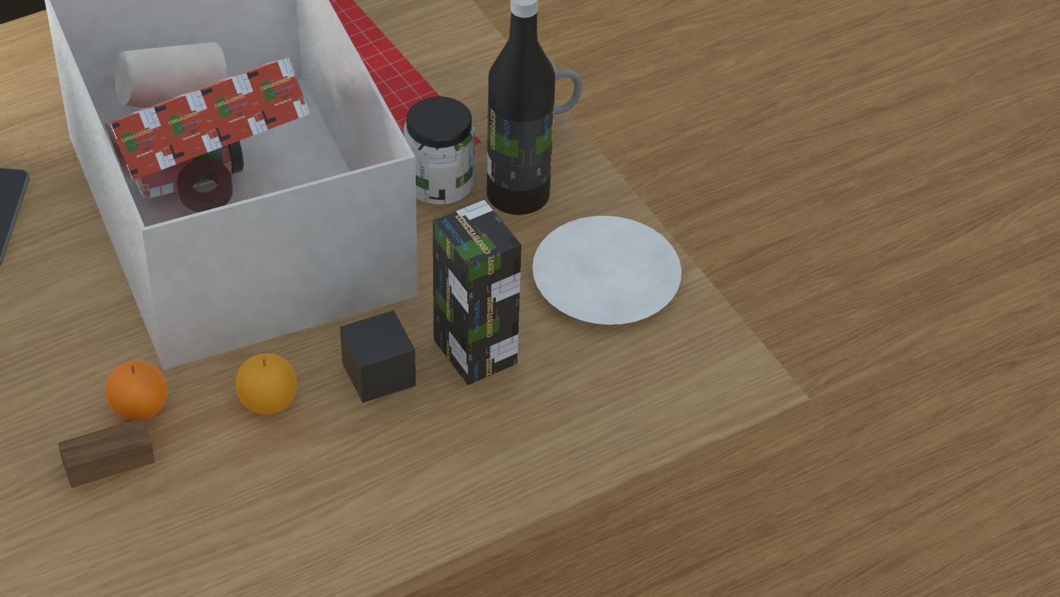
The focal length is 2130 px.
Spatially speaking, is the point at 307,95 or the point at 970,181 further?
the point at 970,181

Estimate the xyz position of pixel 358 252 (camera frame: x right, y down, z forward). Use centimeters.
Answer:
(-18.9, -5.0, 234.6)

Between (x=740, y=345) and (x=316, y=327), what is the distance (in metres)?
0.48

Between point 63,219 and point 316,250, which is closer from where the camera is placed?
point 316,250

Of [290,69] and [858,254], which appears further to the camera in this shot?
[858,254]

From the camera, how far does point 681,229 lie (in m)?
3.45

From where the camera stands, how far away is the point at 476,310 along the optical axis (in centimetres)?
226.6

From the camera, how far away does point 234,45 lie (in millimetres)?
2595

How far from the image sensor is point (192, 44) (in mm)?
2483

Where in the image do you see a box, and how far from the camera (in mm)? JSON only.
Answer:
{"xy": [207, 119], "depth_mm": 2289}

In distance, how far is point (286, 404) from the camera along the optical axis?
7.534 ft

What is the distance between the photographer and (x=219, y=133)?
2293mm

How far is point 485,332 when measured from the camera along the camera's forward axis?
230.1 centimetres

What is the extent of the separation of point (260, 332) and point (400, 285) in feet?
0.55

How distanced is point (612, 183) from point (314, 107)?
385 millimetres

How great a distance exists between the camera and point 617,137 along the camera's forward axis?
11.789 ft

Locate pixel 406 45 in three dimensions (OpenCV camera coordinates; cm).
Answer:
(-15.7, -32.3, 273.0)

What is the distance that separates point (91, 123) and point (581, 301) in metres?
0.58

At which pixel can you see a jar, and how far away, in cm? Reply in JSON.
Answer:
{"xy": [441, 148], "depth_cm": 246.9}
